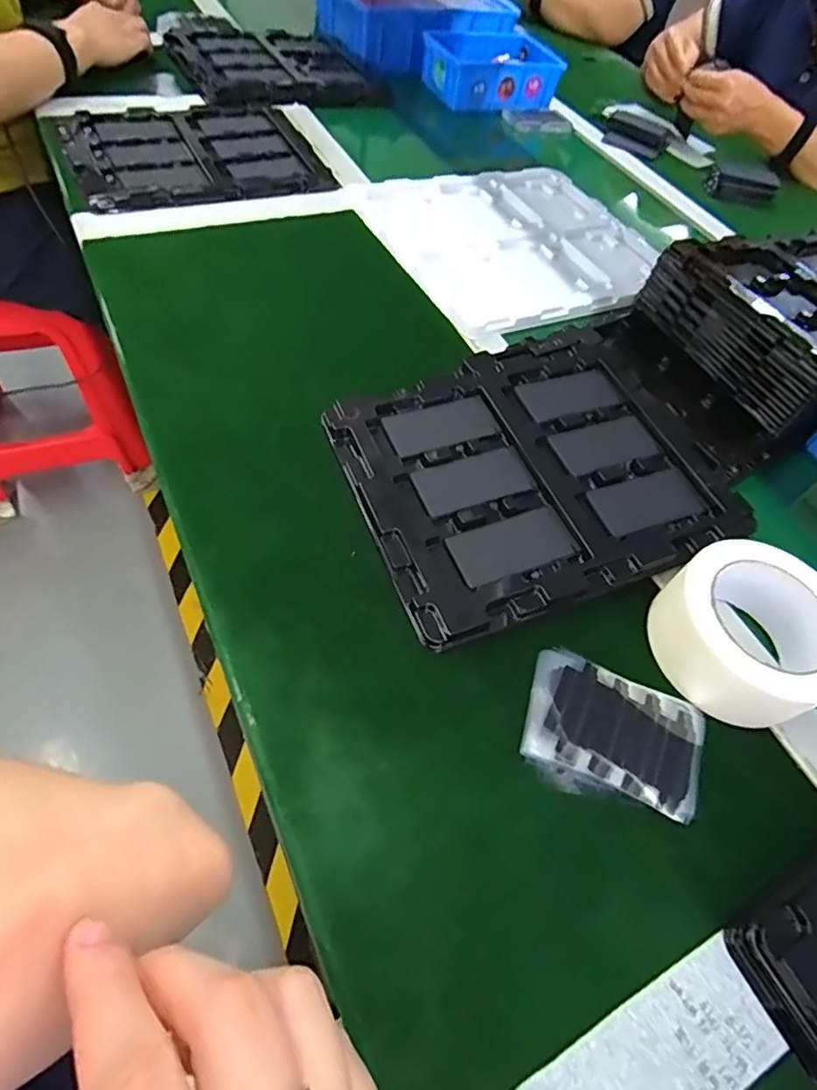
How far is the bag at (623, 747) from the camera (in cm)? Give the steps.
Edges: (527, 707), (702, 757)
True size ≈ 11.1 cm
Apparent size = √((702 - 527)² + (757 - 707)²) = 182 px
Focal length ≈ 570 px
Distance = focal length × true size / apparent size = 570 × 11.1 / 182 = 34.8 cm
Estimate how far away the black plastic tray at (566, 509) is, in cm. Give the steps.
Edges: (371, 539), (687, 424)
True size ≈ 26.2 cm
Apparent size = √((687 - 371)² + (539 - 424)²) = 336 px
Distance = focal length × true size / apparent size = 570 × 26.2 / 336 = 44.4 cm
